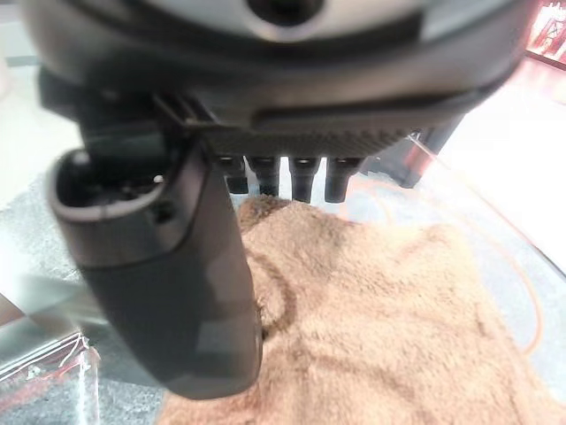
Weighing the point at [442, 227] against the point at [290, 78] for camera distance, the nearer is the point at [290, 78].
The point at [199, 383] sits 3.0 inches from the camera.
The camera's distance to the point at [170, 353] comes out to 2.6 inches.
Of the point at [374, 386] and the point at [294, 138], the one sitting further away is the point at [374, 386].
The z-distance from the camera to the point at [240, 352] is 3.2 inches.
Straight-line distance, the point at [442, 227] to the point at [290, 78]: 7.1 inches.
